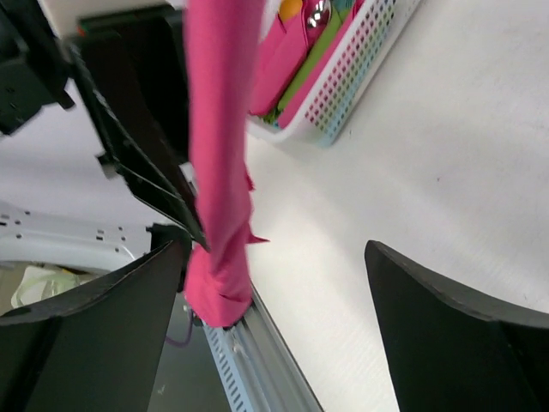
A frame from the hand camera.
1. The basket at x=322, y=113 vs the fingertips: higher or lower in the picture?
Higher.
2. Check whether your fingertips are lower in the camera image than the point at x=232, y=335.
No.
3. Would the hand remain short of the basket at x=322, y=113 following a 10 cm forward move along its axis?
Yes.
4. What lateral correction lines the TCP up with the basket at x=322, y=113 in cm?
Right by 6.3 cm.
